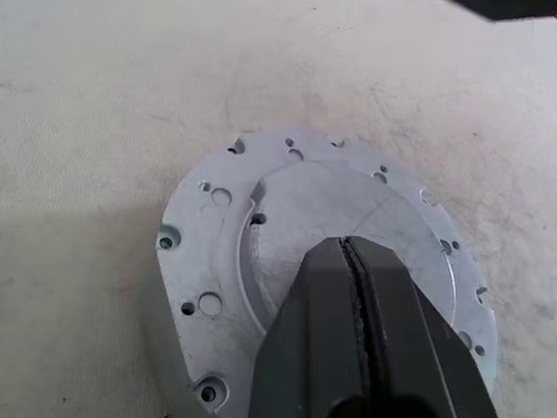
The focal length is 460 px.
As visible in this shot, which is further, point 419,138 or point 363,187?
point 419,138

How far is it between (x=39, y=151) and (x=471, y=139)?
195 mm

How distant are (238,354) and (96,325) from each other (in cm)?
4.6

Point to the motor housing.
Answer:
(165, 367)

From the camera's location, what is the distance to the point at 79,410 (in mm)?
101

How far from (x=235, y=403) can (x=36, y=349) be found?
53mm

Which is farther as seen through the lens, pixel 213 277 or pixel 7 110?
pixel 7 110

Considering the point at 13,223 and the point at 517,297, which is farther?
the point at 517,297

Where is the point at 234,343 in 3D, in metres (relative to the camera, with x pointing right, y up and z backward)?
(-0.008, -0.026, -0.087)

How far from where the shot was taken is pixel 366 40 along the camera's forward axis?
0.796 feet

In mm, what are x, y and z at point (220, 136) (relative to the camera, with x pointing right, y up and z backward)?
(-21, 26, -167)

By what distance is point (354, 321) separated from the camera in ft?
0.220

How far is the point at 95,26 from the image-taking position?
172mm

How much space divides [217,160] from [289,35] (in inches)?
5.02

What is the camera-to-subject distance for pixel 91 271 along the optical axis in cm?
12.0

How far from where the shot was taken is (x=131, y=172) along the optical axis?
0.143m

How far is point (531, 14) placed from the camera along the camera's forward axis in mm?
115

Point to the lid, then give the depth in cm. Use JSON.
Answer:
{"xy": [303, 203], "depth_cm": 11.4}

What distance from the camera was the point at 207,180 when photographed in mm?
109
